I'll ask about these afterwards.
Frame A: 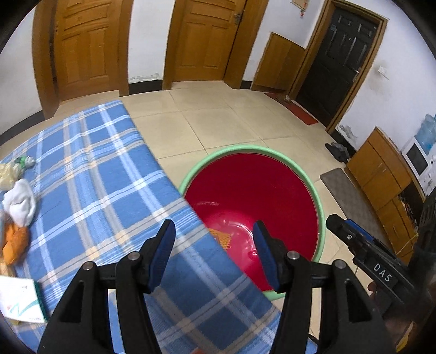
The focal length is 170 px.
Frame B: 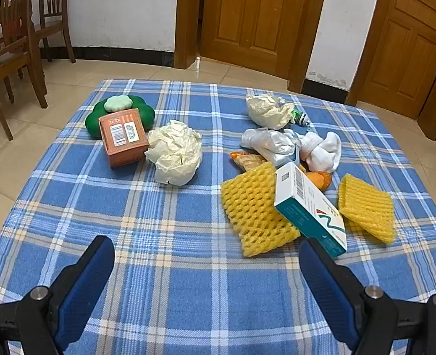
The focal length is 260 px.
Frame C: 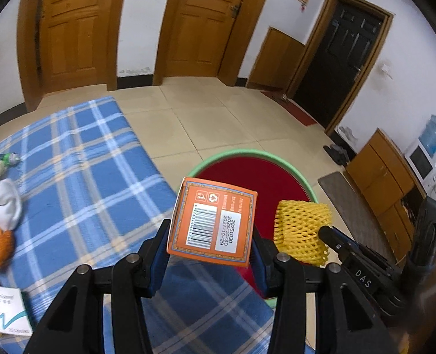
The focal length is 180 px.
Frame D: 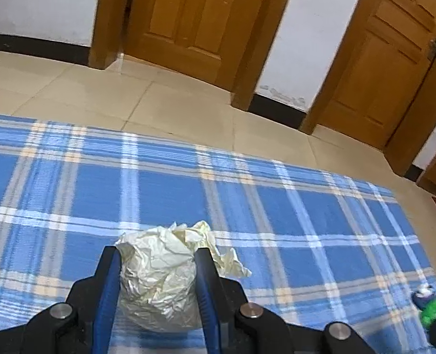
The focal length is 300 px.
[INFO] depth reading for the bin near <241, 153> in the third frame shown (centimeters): 29
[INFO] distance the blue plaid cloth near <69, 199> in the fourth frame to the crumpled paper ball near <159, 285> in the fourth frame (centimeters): 12
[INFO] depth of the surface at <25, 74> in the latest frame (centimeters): 130
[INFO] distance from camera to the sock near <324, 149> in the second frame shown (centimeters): 30
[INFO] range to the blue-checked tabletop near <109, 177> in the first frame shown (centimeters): 18
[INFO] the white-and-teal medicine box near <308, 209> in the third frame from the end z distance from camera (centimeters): 19
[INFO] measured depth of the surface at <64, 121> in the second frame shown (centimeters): 126
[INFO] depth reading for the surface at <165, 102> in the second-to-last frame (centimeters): 134
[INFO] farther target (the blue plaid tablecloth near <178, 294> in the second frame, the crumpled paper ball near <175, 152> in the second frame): crumpled paper ball
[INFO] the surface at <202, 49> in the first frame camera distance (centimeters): 148
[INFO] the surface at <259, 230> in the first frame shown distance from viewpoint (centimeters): 10
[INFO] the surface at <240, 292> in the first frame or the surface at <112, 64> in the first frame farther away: surface at <112, 64> in the first frame
